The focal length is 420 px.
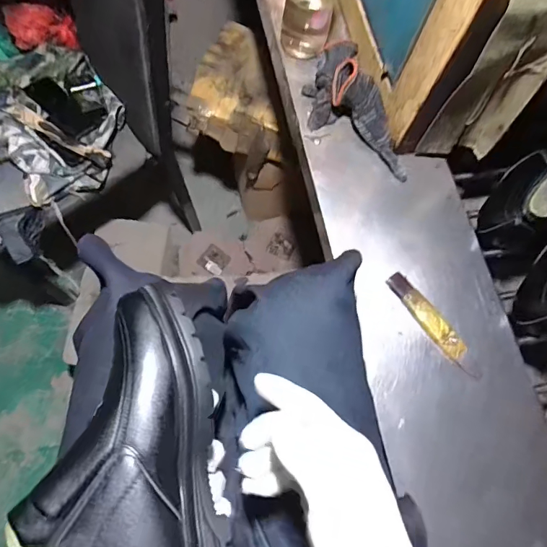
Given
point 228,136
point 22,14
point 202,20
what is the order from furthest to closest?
point 202,20, point 22,14, point 228,136

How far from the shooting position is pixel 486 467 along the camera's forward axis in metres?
0.518

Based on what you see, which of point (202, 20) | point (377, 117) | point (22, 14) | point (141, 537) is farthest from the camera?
point (202, 20)

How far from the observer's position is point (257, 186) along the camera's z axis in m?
1.110

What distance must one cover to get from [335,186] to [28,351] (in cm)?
102.5

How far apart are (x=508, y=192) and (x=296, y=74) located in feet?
1.221

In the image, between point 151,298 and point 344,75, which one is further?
point 344,75

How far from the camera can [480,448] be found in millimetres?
525

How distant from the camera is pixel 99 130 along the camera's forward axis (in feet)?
2.837

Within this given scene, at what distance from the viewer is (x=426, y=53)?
486 millimetres

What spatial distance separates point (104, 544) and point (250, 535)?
0.627 ft

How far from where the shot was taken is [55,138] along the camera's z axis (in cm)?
83.8

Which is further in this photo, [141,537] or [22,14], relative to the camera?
[22,14]

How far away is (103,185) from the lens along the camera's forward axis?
0.868 metres

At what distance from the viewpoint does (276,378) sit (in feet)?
1.154

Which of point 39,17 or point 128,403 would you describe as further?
point 39,17

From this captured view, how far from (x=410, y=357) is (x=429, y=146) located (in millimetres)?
302

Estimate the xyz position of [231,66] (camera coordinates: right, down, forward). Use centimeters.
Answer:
(-10.4, -51.0, 102.2)

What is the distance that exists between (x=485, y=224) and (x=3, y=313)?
1235 mm

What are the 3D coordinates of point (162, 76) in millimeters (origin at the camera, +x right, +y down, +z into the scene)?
(-198, -351, 737)

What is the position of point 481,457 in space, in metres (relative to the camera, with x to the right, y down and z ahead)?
(0.254, 0.225, 0.522)

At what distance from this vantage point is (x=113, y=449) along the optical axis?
0.283 meters

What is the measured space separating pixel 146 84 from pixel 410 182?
50.1 centimetres
